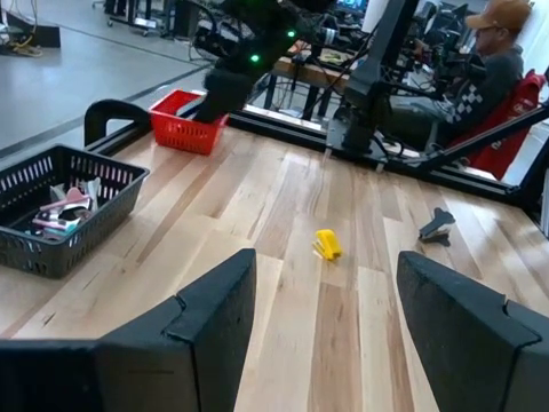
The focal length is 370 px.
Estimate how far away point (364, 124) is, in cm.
73.0
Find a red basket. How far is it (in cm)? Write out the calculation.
Location: (187, 135)
Opposite edges: (152, 113), (222, 129)
Apparent size = √((222 − 152)² + (129 − 113)²) = 72 px
True size ≈ 11.1 cm
Distance from the camera = focal length × true size ÷ apparent size = 370 × 11.1 ÷ 72 = 57.0 cm
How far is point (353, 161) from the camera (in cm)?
75.6
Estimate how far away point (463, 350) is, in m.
0.073
